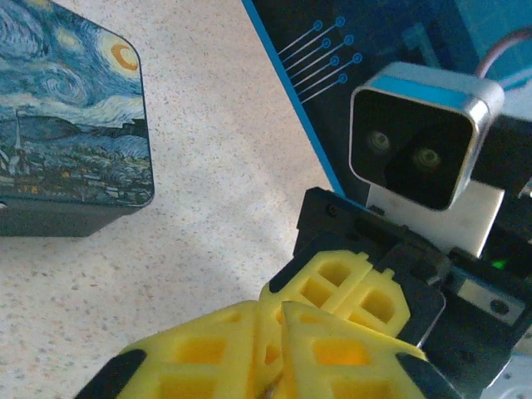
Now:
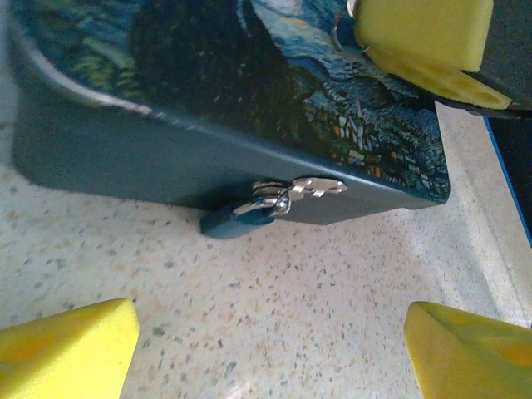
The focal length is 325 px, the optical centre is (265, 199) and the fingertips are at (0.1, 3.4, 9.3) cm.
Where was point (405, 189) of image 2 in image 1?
[77, 200]
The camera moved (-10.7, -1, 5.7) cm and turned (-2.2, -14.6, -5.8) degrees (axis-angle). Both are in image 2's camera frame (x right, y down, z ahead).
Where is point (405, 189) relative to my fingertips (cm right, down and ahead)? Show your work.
In image 1: (77, 200)
Lens distortion: small
Without the rotation = (77, 200) rotated by (2.2, 14.6, 5.8) degrees = (176, 175)
Disparity in x = 176 − 405 = -229 px
Pixels from centre = 176 − 265 = -89 px
Depth = (focal length × move right − pixels from centre × move ahead) / disparity = (325 × (-10.7) − (-89) × 5.7) / (-229) = (-3477.5 − (-507.3)) / (-229) = -2970.2 / (-229) = 13.0 cm
Right of the camera = (x − centre x) × depth / focal length = (405 − 265) × 13.0 / 325 = 5.6 cm
Down from the camera = (y − centre y) × depth / focal length = (189 − 199) × 13.0 / 325 = -0.4 cm
From the fingertips = (right, down, depth) − fingertips = (5.6, -0.4, 13.0) − (0.1, 3.4, 9.3) = (5.5, -3.8, 3.7) cm
Between the fingers? no
